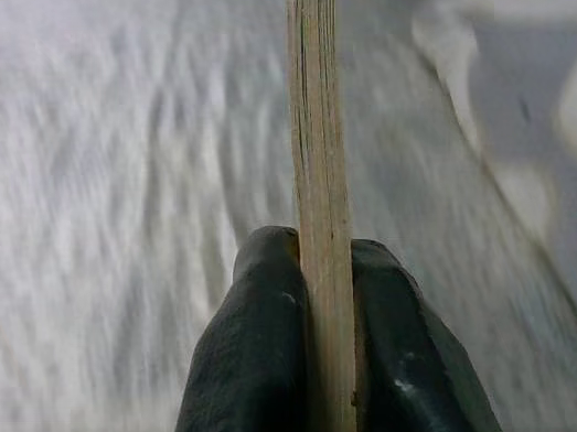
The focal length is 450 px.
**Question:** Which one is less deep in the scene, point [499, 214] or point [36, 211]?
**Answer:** Point [36, 211]

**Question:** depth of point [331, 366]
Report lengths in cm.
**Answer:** 6.6 cm

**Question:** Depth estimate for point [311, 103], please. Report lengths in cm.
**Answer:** 8.9 cm

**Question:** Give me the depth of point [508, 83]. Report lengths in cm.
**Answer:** 45.2 cm

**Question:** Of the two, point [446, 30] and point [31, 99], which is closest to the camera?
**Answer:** Point [31, 99]

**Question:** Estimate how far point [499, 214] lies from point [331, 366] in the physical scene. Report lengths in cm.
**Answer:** 41.5 cm

